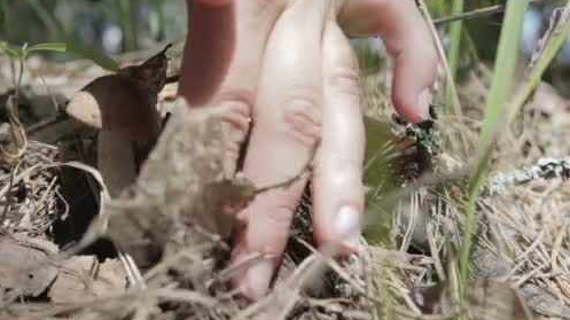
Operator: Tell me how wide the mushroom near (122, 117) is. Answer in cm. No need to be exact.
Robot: approximately 3 cm
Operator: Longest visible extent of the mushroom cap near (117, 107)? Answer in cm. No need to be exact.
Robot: approximately 3 cm
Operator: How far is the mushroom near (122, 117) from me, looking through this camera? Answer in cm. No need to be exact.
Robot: approximately 28 cm
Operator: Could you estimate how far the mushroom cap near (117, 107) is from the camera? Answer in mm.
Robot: approximately 279 mm
